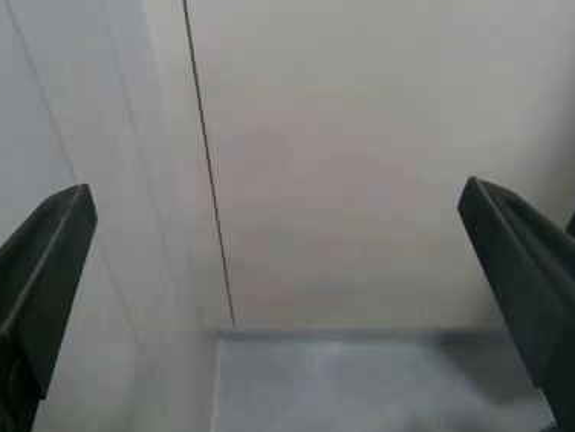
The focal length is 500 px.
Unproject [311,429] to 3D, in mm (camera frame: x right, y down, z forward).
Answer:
(33, 310, 728)

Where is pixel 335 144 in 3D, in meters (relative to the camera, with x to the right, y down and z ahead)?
(0.046, -0.070, 0.497)

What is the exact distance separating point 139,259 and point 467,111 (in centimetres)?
32.3

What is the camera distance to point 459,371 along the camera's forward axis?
80.5 cm

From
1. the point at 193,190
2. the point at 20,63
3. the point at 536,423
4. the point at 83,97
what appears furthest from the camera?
the point at 536,423

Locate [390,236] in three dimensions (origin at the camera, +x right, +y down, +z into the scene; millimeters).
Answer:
(118, 24, 595)

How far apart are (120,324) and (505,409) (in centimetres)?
65.1

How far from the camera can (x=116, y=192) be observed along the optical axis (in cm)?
31.0

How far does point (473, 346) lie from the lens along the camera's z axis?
0.841 metres

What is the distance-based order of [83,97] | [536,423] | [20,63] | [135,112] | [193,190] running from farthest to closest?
[536,423] → [193,190] → [135,112] → [83,97] → [20,63]

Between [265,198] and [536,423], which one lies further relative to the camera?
[536,423]

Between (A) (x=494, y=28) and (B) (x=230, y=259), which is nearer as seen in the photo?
(A) (x=494, y=28)

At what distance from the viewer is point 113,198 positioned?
0.996 feet

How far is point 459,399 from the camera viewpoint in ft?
2.530

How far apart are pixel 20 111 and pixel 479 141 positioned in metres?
0.426

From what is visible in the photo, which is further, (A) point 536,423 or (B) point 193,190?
(A) point 536,423

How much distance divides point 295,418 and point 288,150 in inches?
17.15

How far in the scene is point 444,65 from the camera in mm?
442

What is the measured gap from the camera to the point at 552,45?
1.435ft

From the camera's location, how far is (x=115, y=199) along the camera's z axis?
30.7 centimetres

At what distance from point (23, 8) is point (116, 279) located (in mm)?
172

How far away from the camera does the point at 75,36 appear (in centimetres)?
24.4

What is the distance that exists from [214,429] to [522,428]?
0.443 metres
